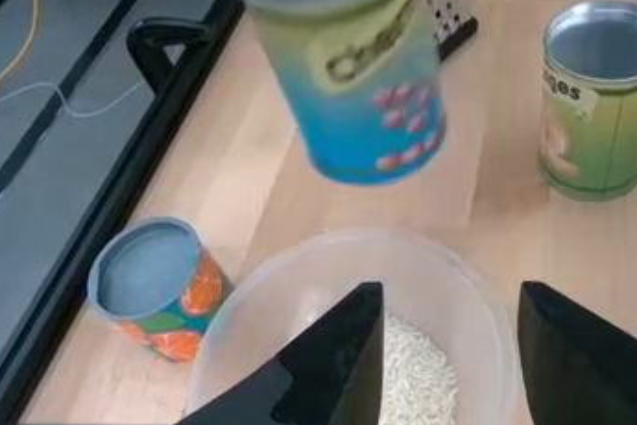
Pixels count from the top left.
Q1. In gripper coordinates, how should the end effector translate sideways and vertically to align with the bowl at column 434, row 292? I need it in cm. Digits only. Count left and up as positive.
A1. (-1.1, -10.1)

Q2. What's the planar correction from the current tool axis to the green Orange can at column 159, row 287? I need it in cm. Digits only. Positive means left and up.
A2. (13.7, -9.8)

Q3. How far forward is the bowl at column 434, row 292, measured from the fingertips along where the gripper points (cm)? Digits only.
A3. 18.9

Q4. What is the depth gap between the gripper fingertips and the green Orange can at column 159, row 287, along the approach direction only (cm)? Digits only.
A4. 18.8

